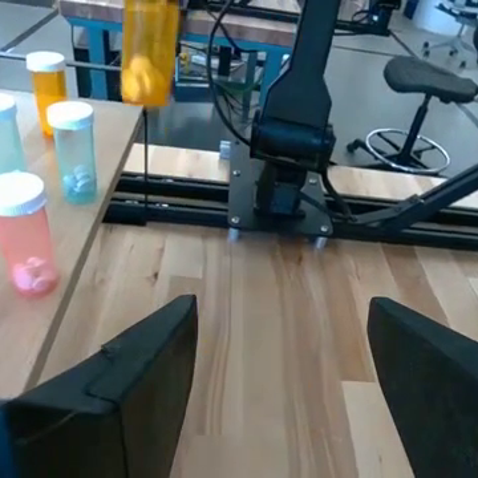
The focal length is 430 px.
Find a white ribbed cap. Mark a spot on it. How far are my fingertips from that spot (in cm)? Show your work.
Where the fingertips would meet: at (292, 317), depth ≈ 11.0 cm
White ribbed cap: at (68, 113), depth ≈ 26.0 cm
Forward = object depth - fingertip depth = 26.0 - 11.0 = 15.0 cm
Right of the fingertips ≈ -12.2 cm
Down from the fingertips ≈ -9.7 cm
Total distance = sqrt(forward^2 + right^2 + down^2) = sqrt(15.0^2 + (-12.2)^2 + (-9.7)^2) = 21.6 cm
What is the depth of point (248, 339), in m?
0.408
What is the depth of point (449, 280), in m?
0.511
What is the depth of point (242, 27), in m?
1.351
